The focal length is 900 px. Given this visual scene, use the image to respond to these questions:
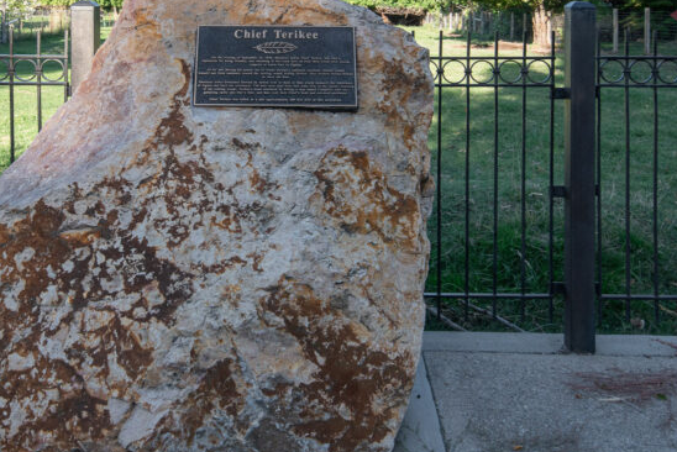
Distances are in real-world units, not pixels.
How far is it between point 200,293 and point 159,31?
52.7 inches

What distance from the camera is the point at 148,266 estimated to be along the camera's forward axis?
3.67m

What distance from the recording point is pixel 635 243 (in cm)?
721

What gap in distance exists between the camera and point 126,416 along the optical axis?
3597 millimetres

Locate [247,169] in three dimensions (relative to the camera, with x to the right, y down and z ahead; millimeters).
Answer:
(-394, -244, 3863)

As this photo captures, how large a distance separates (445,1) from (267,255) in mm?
42586

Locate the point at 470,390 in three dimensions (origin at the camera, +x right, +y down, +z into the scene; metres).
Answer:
(0.65, 0.82, 4.65)

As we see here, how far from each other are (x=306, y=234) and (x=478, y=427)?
4.20 ft

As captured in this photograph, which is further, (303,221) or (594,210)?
(594,210)

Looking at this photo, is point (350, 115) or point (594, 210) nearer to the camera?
point (350, 115)

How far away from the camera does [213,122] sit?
396 centimetres

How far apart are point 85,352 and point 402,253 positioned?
139 cm

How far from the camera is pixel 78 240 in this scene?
3634 mm

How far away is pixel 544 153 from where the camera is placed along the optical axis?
1059cm

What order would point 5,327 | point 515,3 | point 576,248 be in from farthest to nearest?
point 515,3 → point 576,248 → point 5,327

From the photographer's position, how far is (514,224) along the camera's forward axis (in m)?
7.58

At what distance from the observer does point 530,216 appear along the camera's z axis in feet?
25.9

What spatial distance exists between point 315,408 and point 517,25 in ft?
109

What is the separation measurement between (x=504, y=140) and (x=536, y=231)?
4.04 metres

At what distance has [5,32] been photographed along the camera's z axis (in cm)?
3818

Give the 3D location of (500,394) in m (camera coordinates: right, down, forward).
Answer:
(0.80, 0.83, 4.62)

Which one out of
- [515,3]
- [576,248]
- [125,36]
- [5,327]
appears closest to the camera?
[5,327]
